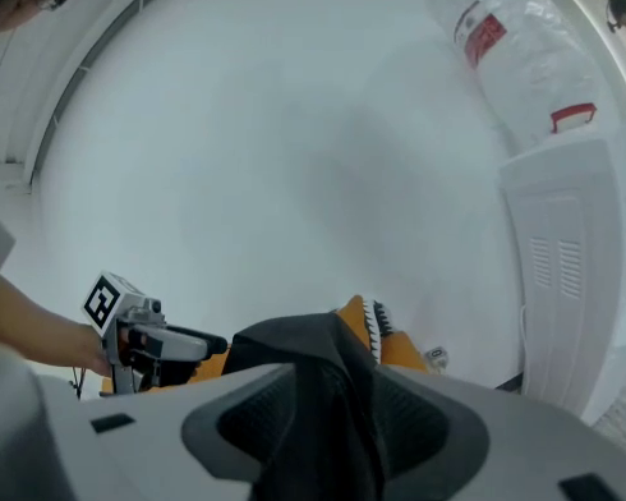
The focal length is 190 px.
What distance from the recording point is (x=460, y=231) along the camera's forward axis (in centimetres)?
38.4

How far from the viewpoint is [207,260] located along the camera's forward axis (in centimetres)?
51.5

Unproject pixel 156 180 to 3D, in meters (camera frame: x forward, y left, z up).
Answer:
(0.520, 0.502, 0.231)

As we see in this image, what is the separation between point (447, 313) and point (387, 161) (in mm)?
405

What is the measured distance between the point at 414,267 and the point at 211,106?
701mm

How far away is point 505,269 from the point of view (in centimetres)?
36.1

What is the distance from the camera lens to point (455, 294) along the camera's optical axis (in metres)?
0.402

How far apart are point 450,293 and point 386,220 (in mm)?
246

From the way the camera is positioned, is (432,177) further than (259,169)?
No

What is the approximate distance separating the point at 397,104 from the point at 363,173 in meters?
0.196

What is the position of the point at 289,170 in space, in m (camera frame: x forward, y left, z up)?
(0.448, 0.057, 0.191)

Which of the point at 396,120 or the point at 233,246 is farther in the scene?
the point at 233,246

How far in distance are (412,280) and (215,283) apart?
1.731 feet

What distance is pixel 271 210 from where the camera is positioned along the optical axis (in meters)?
0.467

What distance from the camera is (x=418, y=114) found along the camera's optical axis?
37.0 cm

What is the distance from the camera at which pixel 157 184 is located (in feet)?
1.709

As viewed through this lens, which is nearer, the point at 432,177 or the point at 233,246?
the point at 432,177

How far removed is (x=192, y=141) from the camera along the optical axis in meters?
0.483

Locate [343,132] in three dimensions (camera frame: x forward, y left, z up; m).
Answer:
(0.415, -0.066, 0.277)

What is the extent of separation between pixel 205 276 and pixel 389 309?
20.29 inches

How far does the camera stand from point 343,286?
0.458 meters
